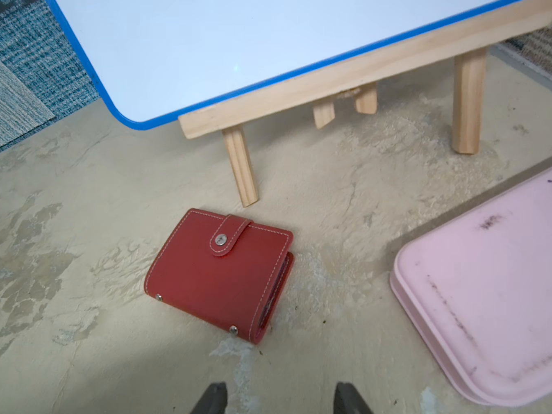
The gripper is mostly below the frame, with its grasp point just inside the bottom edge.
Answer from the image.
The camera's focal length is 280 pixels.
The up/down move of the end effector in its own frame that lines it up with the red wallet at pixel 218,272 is 2.5 cm down.
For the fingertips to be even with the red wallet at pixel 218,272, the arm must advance 11.6 cm.
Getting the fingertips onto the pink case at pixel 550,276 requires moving 14.0 cm right, 0.9 cm up and 5.9 cm forward.
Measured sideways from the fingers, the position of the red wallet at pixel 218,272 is 4.8 cm left.
